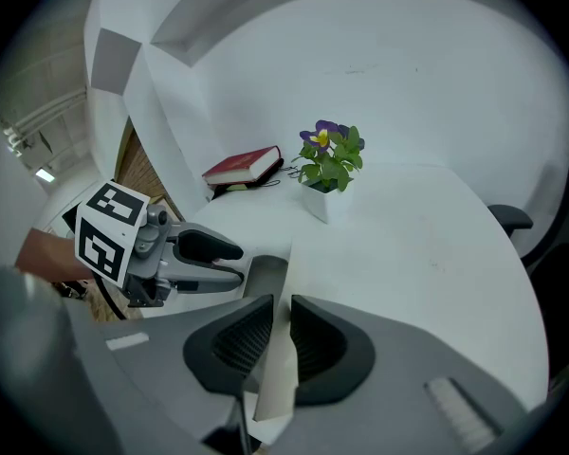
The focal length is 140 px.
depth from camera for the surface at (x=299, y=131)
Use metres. Roughly 0.415 metres
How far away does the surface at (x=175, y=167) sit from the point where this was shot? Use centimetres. Roughly 49.6 centimetres
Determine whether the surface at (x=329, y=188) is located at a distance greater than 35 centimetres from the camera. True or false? False
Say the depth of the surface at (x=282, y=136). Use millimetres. Roughly 447 millimetres
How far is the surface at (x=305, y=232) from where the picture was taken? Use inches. Roughly 9.6 inches
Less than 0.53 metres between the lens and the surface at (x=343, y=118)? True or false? True
